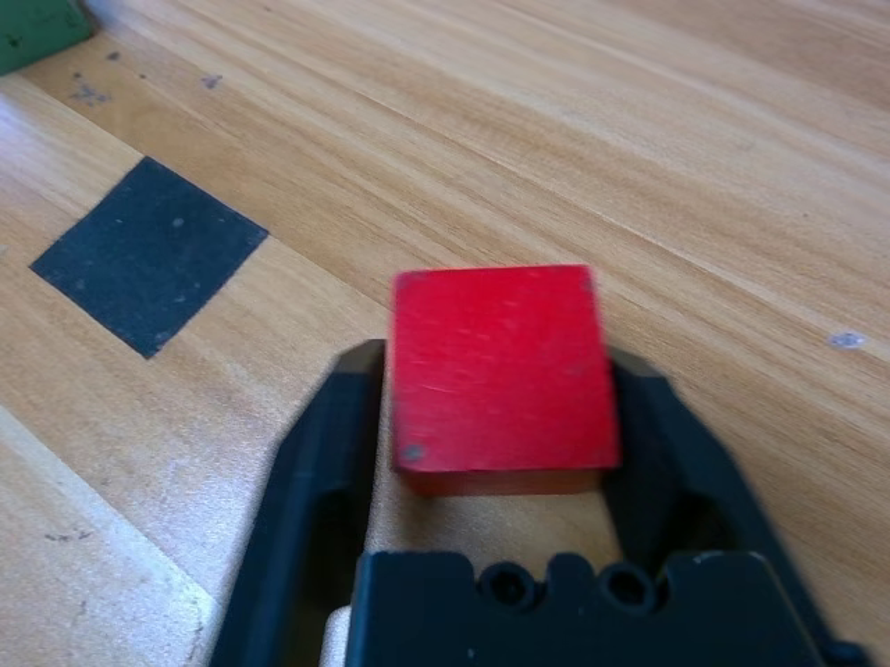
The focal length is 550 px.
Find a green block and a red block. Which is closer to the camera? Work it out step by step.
Green block: at (38, 28), depth ≈ 19.0 cm
Red block: at (505, 402), depth ≈ 9.6 cm
Depths: 9.6 < 19.0
Answer: red block
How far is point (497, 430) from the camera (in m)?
0.094
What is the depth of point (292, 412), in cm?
13.7
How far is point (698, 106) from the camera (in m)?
0.166
